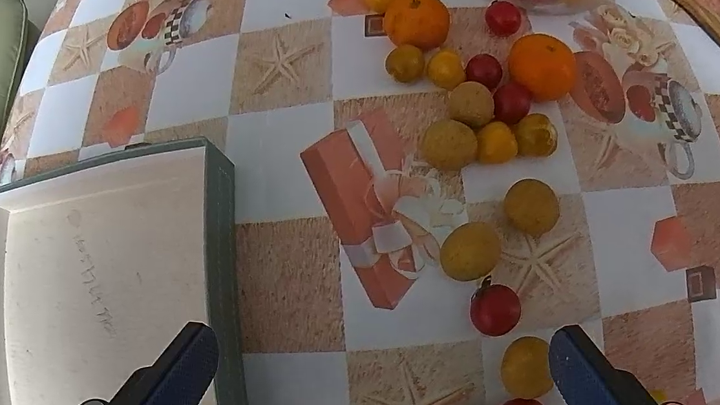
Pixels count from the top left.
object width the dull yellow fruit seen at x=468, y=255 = 27 millimetres.
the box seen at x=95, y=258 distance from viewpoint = 190 millimetres.
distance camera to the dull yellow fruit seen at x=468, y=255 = 167 millimetres.
